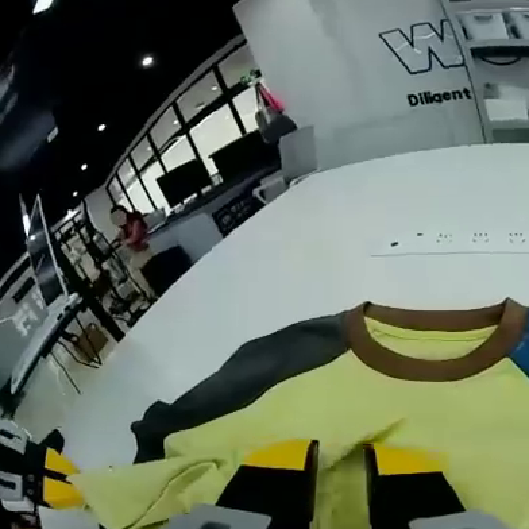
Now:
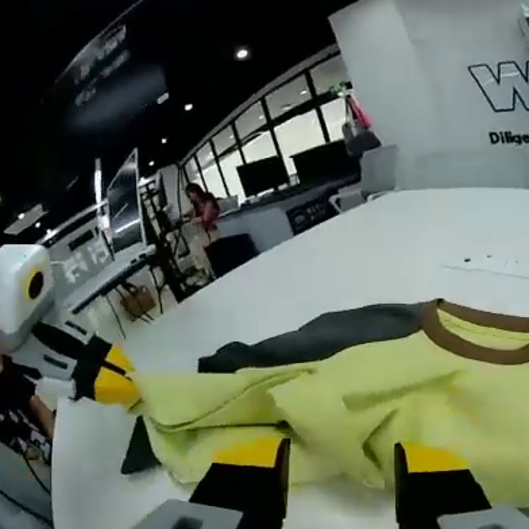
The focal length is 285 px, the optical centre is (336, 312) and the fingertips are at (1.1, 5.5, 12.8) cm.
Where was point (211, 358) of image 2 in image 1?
[141, 424]
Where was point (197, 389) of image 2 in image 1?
[133, 483]
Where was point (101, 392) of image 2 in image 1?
[52, 502]
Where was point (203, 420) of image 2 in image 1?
[146, 516]
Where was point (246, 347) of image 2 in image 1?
[168, 407]
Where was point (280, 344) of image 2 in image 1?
[201, 396]
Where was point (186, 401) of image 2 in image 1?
[127, 499]
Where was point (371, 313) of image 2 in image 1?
[292, 336]
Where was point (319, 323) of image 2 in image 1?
[237, 359]
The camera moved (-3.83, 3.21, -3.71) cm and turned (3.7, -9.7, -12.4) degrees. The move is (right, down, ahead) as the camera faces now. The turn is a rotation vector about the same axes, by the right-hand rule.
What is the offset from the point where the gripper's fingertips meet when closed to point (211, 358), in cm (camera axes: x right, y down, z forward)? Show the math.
Same point in image 1: (141, 424)
Lens distortion: too large to triangulate
Estimated depth ~ 26.1 cm
Right of the camera ~ -12.5 cm
Down from the camera ~ 4.6 cm
Offset = (right, down, depth) - fingertips = (-12.5, 4.6, 26.1) - (1.1, 5.5, 12.8) = (-13.6, -0.9, 13.3) cm
Would closing now pinch that exact spot? no
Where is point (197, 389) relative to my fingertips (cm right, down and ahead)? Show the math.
Same point in image 1: (133, 483)
Lens distortion: too large to triangulate
Estimated depth ~ 18.3 cm
Right of the camera ~ -10.1 cm
Down from the camera ~ 5.6 cm
Offset = (right, down, depth) - fingertips = (-10.1, 5.6, 18.3) - (1.1, 5.5, 12.8) = (-11.2, 0.1, 5.5) cm
Would closing now pinch that exact spot? no
